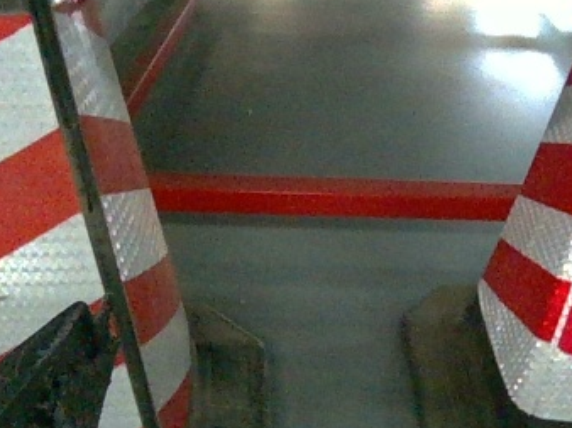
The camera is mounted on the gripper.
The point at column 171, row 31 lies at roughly 143.1 cm from the camera.
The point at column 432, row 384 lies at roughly 76.6 cm from the camera.
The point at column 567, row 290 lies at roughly 58.1 cm from the camera.
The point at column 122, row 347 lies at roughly 51.5 cm from the camera.
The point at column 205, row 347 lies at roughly 77.4 cm from the camera.
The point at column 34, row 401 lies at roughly 8.5 cm from the camera.
